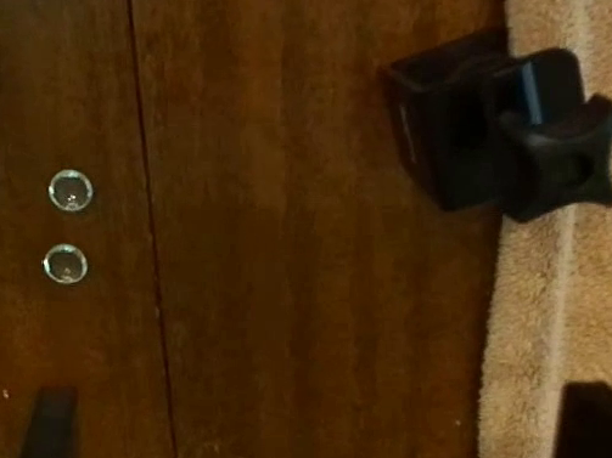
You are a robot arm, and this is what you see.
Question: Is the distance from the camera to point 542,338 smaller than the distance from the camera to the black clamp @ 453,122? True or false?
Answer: false

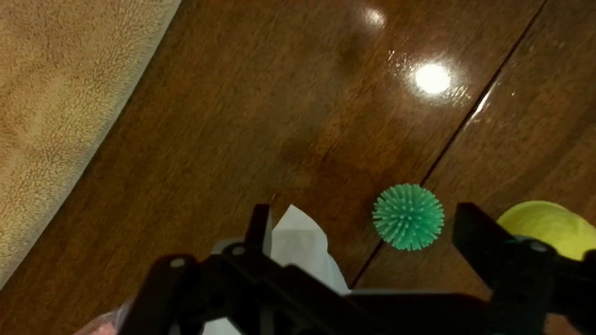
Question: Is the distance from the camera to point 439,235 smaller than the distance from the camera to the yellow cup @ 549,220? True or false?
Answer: false

